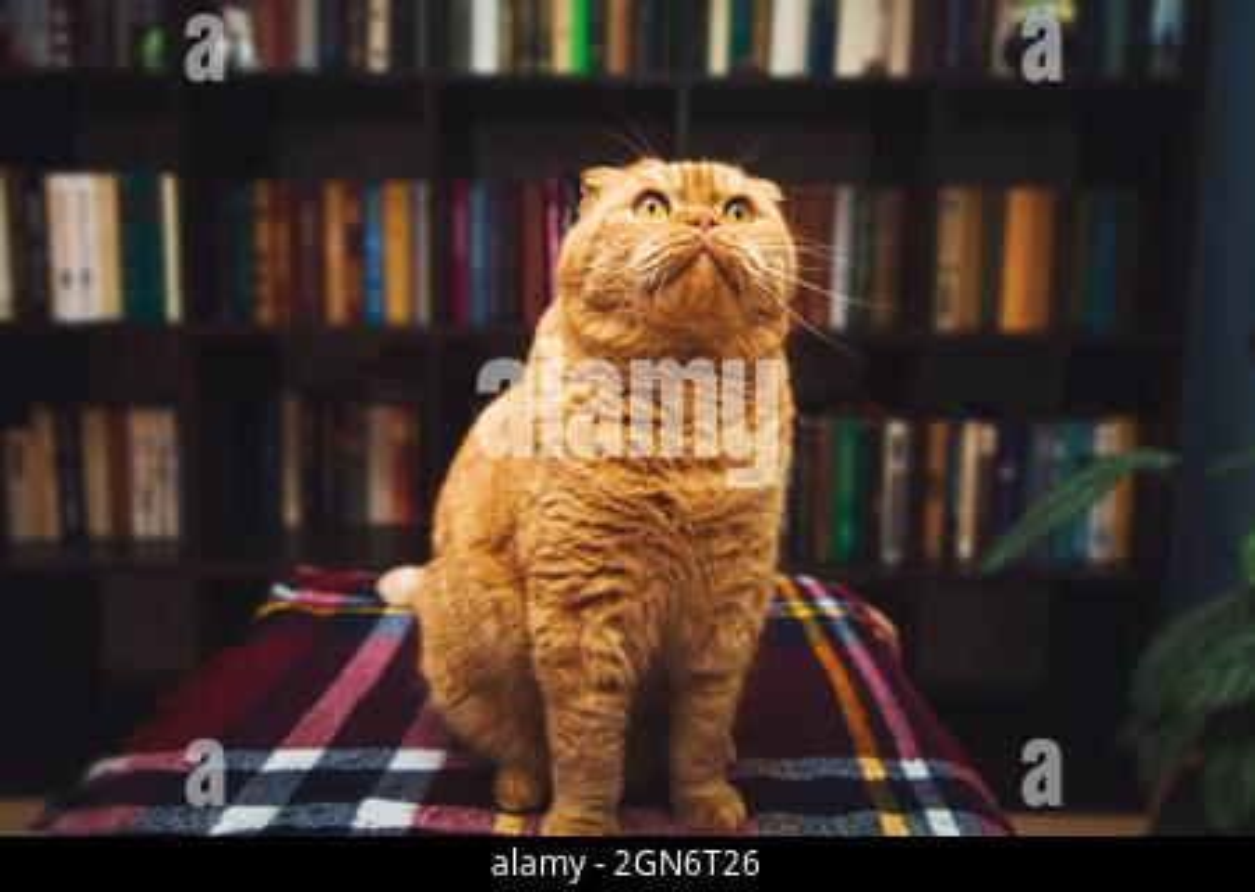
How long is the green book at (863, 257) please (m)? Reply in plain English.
The estimated length of the green book at (863, 257) is 0.19m.

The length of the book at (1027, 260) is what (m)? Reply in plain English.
Tip to tip, the book at (1027, 260) measures about 0.22m.

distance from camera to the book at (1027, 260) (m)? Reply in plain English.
In camera coordinates, the book at (1027, 260) has a depth of 2.50m.

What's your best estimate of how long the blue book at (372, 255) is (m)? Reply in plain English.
Tip to tip, the blue book at (372, 255) measures about 0.21m.

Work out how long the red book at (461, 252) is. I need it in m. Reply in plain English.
The estimated length of the red book at (461, 252) is 0.18m.

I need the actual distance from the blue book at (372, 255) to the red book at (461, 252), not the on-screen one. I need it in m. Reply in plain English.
Measured in 3D, the distance from the blue book at (372, 255) to the red book at (461, 252) is 0.42m.

